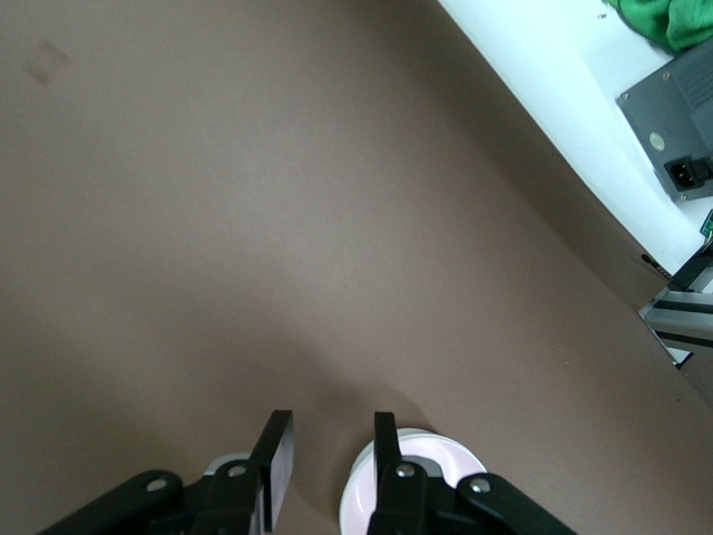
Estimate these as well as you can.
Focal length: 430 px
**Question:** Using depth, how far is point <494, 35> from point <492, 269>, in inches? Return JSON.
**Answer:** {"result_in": 8}

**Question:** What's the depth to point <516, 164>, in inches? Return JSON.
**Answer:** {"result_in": 15}

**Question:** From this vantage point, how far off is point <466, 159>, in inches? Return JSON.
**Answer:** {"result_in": 15}

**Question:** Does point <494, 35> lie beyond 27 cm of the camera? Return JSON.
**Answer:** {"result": true}

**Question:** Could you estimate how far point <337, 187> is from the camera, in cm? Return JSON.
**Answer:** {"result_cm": 36}

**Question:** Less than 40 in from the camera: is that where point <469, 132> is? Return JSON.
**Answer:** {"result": true}

